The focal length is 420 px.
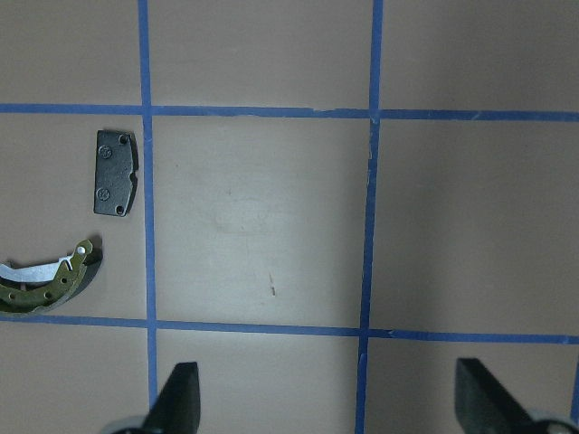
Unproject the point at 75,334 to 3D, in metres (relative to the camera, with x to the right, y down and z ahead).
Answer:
(-0.252, 0.134, 0.482)

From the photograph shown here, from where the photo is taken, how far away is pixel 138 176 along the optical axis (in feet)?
1.477

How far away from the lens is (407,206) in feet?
1.464

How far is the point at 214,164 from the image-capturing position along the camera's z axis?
17.57 inches

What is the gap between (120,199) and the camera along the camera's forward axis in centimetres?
44.5

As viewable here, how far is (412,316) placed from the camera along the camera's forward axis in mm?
465

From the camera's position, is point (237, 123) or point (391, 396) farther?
point (391, 396)

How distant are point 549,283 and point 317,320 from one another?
25.4cm

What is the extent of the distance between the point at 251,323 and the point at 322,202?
156 mm

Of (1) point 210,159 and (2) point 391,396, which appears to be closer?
(1) point 210,159

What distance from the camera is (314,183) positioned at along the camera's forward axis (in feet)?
1.463

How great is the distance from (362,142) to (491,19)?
0.170m

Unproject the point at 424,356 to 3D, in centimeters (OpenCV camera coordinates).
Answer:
(14.2, 15.6, 47.1)

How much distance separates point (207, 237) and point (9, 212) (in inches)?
8.65

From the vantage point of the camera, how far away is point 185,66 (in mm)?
430

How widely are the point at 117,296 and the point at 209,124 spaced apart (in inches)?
8.58

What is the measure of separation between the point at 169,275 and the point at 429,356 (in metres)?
0.302

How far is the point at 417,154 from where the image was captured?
43.7 centimetres

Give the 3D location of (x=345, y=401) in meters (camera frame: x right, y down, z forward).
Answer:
(0.055, 0.212, 0.484)

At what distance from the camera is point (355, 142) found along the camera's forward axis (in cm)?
43.7

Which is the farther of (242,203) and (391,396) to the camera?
(391,396)
